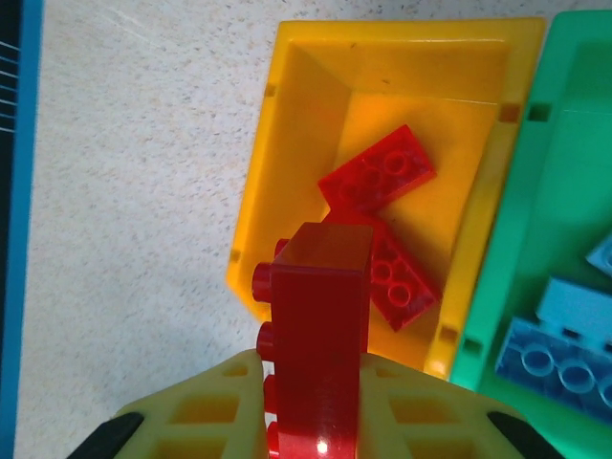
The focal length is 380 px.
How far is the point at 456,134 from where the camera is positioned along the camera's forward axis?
216mm

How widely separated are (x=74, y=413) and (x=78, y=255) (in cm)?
18.3

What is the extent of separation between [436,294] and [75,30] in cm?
48.3

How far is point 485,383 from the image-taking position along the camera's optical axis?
180 millimetres

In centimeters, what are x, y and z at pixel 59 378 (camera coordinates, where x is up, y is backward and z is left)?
(-17.3, -44.3, 29.7)

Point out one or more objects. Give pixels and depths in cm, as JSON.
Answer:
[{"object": "red brick", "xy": [320, 336], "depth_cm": 7.8}, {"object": "green bin", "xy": [535, 191], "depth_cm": 13.2}]

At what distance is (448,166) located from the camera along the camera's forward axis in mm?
219

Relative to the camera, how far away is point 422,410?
0.071 metres

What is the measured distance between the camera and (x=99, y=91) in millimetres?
401

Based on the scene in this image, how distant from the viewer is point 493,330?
13.9 centimetres

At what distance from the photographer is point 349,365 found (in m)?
0.078

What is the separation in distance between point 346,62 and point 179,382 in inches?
11.87

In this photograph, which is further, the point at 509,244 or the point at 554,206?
the point at 554,206

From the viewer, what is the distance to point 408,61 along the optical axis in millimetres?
174

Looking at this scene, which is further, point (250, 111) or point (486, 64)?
point (250, 111)

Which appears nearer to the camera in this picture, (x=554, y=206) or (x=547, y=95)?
(x=547, y=95)

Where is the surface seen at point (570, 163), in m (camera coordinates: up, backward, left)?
(0.035, -0.188, -0.134)

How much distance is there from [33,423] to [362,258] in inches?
23.12
